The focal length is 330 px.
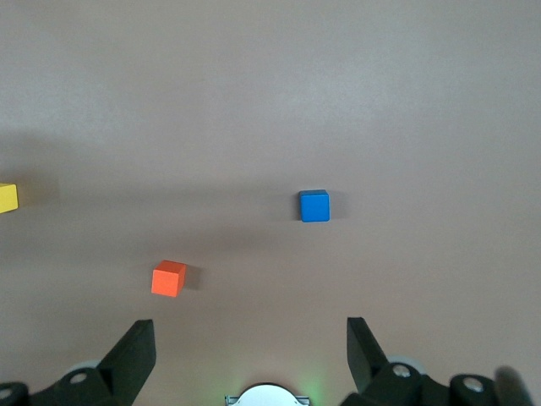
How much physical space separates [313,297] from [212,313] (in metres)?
0.21

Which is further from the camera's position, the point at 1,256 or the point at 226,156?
the point at 1,256

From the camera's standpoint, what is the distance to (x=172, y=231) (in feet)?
2.14

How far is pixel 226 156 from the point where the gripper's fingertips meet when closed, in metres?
0.48

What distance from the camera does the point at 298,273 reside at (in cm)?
65.9

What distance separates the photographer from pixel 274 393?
27.47 inches

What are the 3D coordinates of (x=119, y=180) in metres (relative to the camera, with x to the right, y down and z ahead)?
(-0.299, -0.046, 0.636)

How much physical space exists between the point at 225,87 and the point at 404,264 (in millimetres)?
481

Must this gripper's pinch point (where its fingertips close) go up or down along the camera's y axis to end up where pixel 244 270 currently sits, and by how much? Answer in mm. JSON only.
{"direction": "down", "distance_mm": 73}

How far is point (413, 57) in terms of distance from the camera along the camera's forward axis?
564mm

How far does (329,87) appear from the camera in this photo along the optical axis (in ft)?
1.91

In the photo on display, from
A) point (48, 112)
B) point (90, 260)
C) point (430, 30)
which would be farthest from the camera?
point (90, 260)

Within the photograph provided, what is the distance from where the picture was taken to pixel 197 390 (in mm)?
729

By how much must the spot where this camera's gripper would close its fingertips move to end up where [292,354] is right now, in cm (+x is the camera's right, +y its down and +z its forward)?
(5.3, 26.3, 53.4)

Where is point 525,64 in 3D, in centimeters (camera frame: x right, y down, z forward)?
(43.4, -24.0, 55.7)

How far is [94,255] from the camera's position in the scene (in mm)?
672

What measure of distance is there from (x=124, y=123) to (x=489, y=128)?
2.193ft

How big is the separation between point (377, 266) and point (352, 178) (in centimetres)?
18.4

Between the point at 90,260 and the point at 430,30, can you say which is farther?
the point at 90,260

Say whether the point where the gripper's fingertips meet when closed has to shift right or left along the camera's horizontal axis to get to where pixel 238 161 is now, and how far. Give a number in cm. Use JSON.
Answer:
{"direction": "left", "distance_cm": 5.3}

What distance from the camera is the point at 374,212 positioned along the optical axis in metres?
0.62

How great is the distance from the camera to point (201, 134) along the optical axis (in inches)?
24.04

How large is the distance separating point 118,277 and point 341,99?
56.8 centimetres

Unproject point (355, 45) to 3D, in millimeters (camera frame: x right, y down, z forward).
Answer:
(144, -276, 564)

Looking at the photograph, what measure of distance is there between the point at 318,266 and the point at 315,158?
213 mm

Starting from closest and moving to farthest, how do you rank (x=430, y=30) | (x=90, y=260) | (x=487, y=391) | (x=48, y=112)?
(x=487, y=391)
(x=430, y=30)
(x=48, y=112)
(x=90, y=260)

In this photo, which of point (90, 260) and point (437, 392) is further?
point (90, 260)
